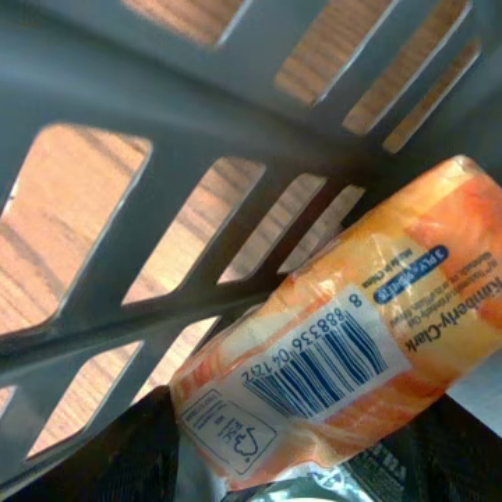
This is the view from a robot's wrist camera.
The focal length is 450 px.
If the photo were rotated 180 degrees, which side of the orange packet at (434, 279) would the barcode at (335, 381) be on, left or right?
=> right
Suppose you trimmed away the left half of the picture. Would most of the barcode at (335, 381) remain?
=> yes
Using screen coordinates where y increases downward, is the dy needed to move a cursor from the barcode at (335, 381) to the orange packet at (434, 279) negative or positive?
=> negative
